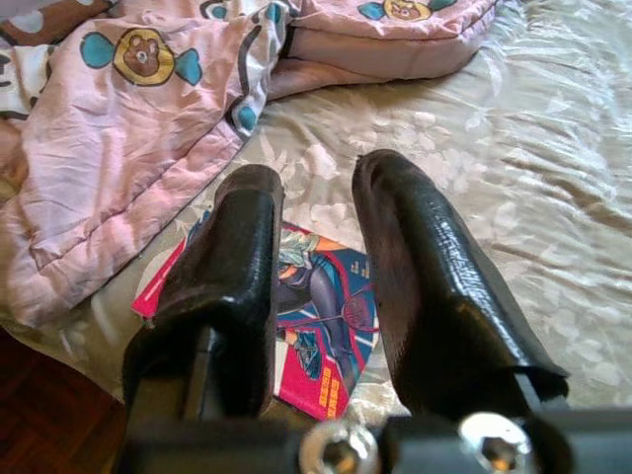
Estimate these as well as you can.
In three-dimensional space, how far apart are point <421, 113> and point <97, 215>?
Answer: I'd say 389 millimetres.
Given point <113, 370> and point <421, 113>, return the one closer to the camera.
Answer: Going with point <113, 370>.
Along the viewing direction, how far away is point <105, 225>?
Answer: Looks like 386 millimetres.
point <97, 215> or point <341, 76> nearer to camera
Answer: Should be point <97, 215>.
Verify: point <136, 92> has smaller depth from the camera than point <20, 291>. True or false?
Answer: False
